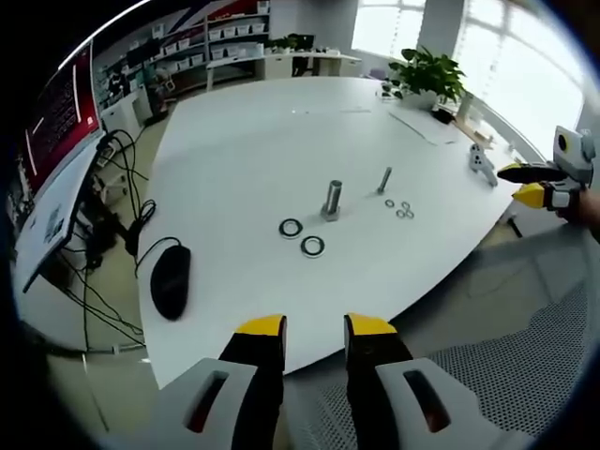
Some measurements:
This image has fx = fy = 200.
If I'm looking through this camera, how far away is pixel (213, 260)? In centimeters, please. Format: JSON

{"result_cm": 26.0}

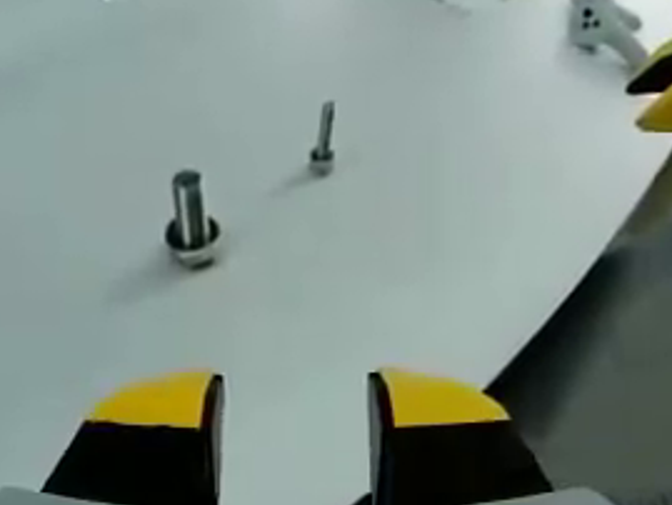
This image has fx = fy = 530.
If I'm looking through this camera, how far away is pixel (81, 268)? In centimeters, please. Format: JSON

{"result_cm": 32.3}

